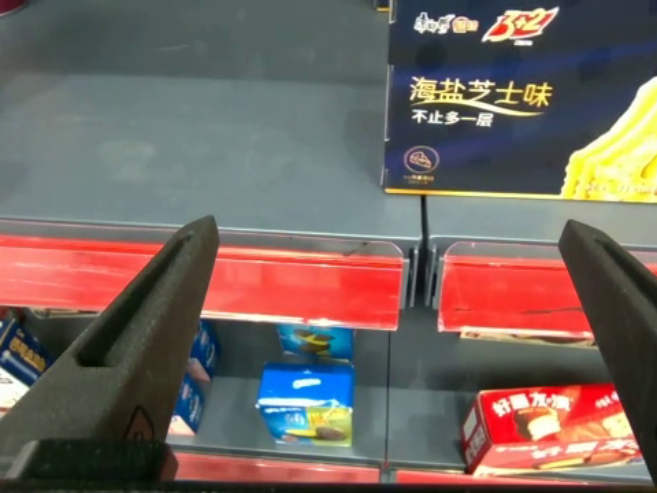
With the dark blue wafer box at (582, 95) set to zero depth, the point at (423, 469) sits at 33.3 cm.
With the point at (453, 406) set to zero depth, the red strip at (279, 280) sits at -33.1 cm.
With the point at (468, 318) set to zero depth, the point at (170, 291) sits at -12.4 cm.
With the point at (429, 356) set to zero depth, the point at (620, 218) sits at -38.2 cm.
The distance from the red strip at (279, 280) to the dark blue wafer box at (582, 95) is 16.0 cm.
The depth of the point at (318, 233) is 22.3 cm.
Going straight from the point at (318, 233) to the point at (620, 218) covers 15.2 cm.
